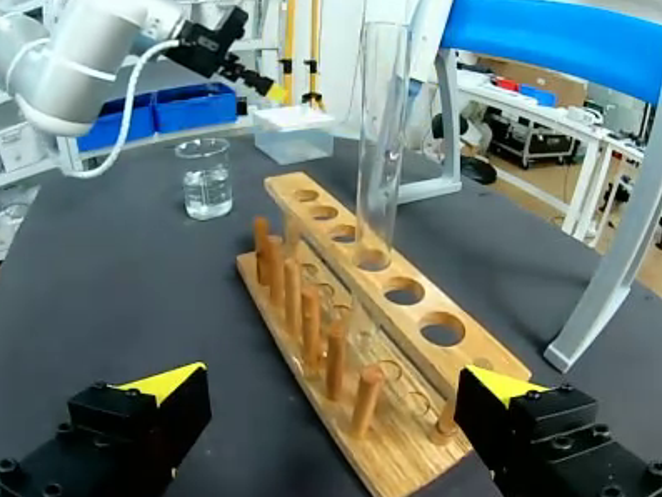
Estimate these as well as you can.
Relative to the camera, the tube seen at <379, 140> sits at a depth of 0.15 meters.
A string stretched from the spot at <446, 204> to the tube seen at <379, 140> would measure 0.32 meters.
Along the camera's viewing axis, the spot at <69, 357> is 0.22 meters out.
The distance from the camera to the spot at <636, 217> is 0.17 meters.
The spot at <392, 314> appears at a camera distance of 0.16 meters.
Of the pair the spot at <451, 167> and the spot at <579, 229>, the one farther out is the spot at <579, 229>.
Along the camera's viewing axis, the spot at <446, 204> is 0.45 meters out.
